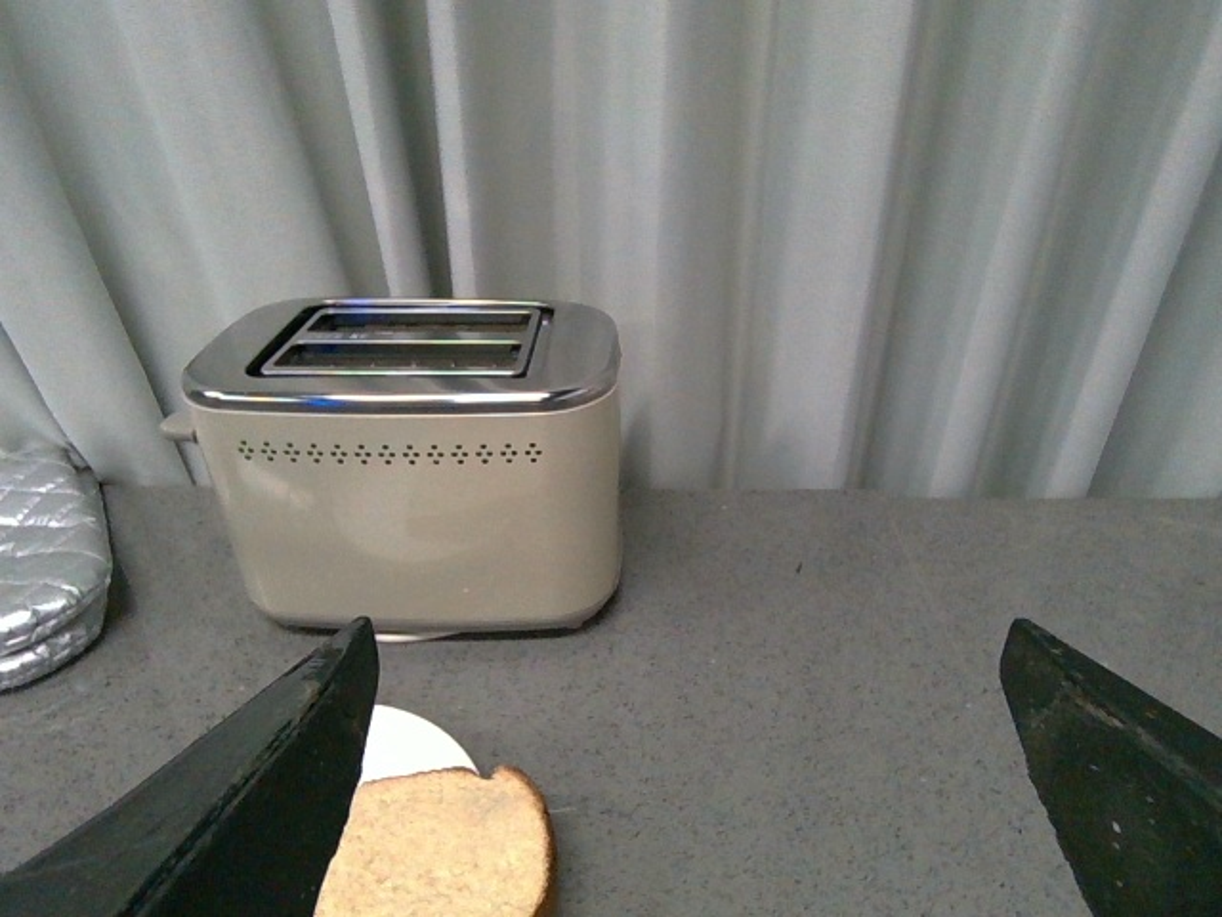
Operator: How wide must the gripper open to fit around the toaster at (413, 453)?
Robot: 0.236 meters.
